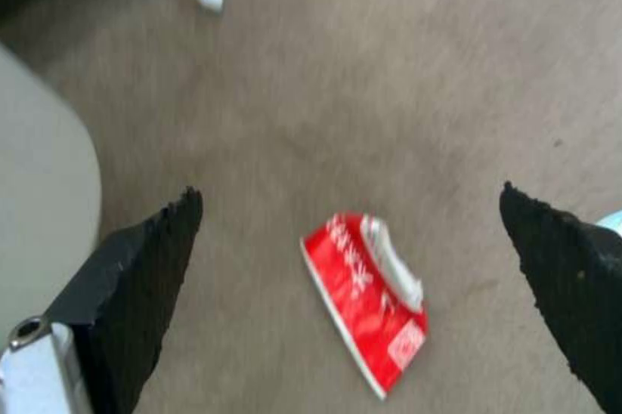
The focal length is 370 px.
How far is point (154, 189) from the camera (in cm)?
49.2
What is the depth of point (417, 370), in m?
0.41
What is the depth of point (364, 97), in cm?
52.8
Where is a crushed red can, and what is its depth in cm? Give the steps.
Position in the image: (367, 285)
Opposite edges: (334, 321), (413, 276)
Apparent span = √((413 - 334)² + (321 - 276)²) = 91 px
True span ≈ 9.6 cm
Depth = focal length · true span / apparent span = 370 · 9.6 / 91 = 39.0 cm
